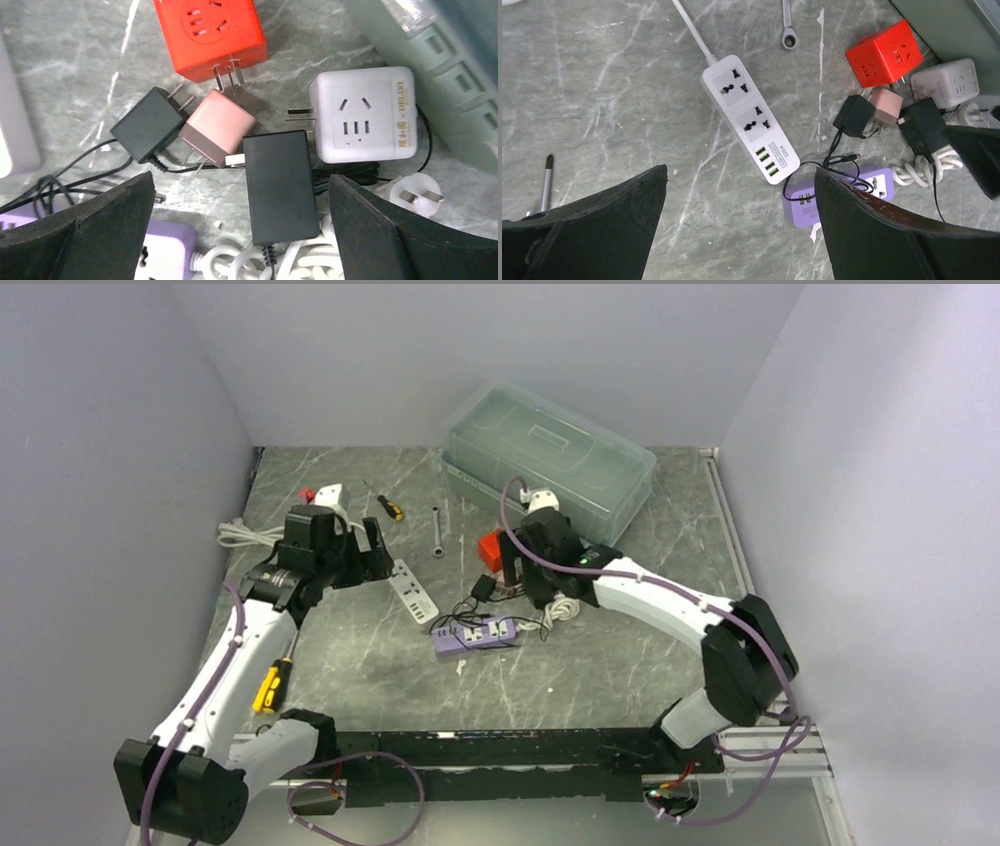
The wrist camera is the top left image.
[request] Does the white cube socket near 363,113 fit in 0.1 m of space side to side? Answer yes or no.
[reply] Yes.
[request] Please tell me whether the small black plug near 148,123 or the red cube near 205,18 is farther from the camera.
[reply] Of the small black plug near 148,123 and the red cube near 205,18, the one sitting further away is the small black plug.
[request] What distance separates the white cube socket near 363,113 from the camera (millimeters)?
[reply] The white cube socket near 363,113 is at a depth of 190 mm.
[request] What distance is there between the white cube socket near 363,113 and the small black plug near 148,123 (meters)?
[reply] The estimated distance from the small black plug near 148,123 to the white cube socket near 363,113 is 0.148 m.
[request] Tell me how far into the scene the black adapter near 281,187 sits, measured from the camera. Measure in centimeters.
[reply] Measured from the camera, the black adapter near 281,187 is 20.7 cm away.
